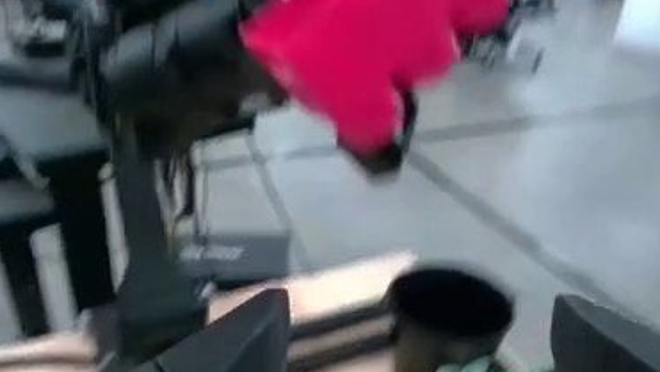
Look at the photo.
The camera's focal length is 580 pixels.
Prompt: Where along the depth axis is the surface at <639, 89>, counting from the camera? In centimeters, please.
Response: Roughly 473.3 centimeters

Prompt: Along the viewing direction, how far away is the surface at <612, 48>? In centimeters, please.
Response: Roughly 556.4 centimeters

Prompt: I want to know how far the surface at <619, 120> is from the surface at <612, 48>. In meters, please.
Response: Roughly 1.776 meters

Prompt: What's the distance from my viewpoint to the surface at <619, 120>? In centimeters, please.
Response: Roughly 415.0 centimeters

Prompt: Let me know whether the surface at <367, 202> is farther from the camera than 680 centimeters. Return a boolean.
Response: False

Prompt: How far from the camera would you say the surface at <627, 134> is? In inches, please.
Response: Roughly 153.8 inches

